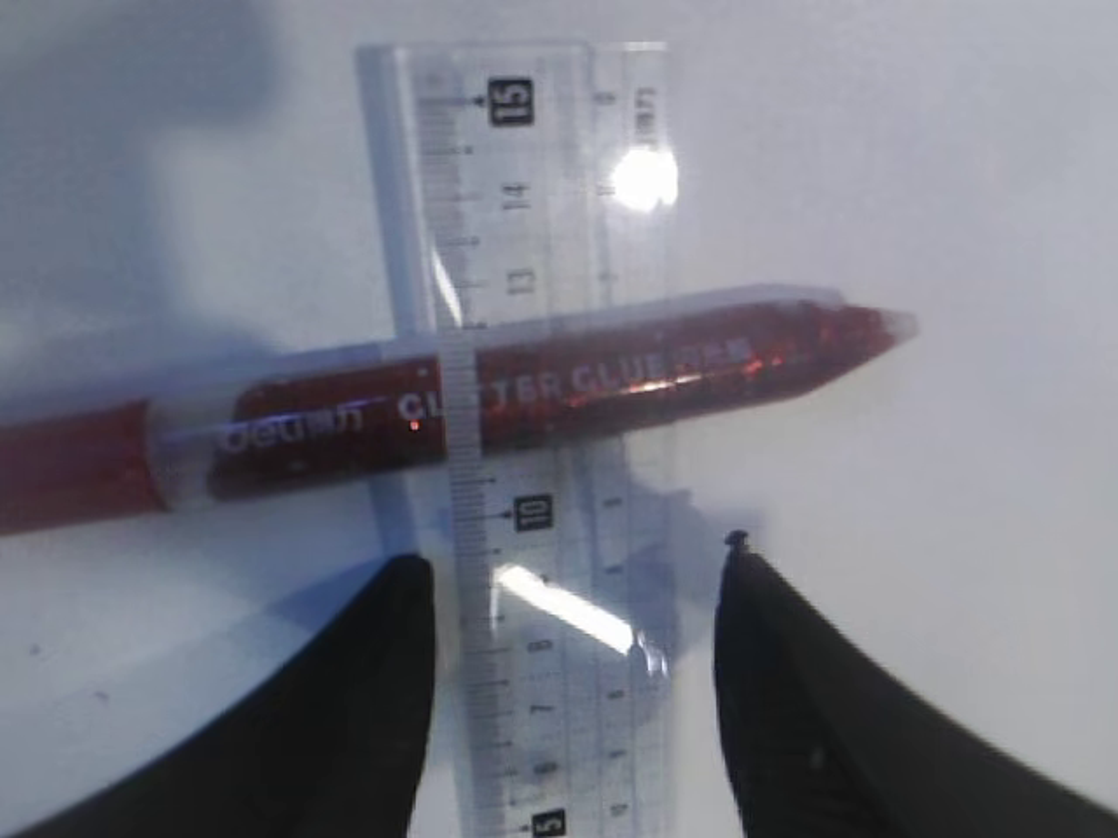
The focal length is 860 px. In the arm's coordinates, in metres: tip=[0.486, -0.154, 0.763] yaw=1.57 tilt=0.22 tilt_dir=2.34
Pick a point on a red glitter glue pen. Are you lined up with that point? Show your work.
Red glitter glue pen: at (507, 398)
Going straight down, the gripper lands at: (575, 616)
Gap right in the image ≈ -0.010 m
Gap up in the image ≈ 0.033 m
Image right, in the arm's axes = (cos(yaw), sin(yaw)) = (cos(1.57), sin(1.57)) = (0.001, 1.000)
Image up, in the arm's axes = (-sin(yaw), cos(yaw)) = (-1.000, 0.001)
Move = gap right × image right + gap up × image up = -0.010 × (0.001, 1.000) + 0.033 × (-1.000, 0.001) = (-0.033, -0.010) m
New position = tip + move = (0.486, -0.154) + (-0.033, -0.010) = (0.453, -0.164) m
Distance to move = √((-0.033)² + (-0.010)²) = 0.034 m
Lined up (within 0.02 m)? 0.034 ≥ 0.02, so no
